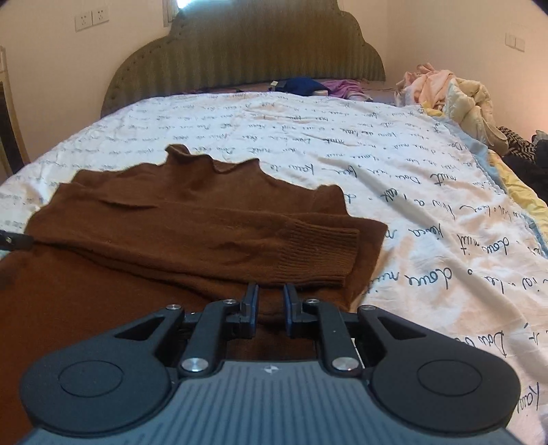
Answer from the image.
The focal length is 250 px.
Looking at the olive ribbed headboard at x=246, y=51 and the ribbed brown cuff at x=318, y=253, the camera sits closer to the ribbed brown cuff.
The distance of the ribbed brown cuff at x=318, y=253 from the point at x=249, y=77 is about 139 centimetres.
The front-to-back separation from the point at x=370, y=122 back to the point at x=239, y=35 is 55 centimetres.
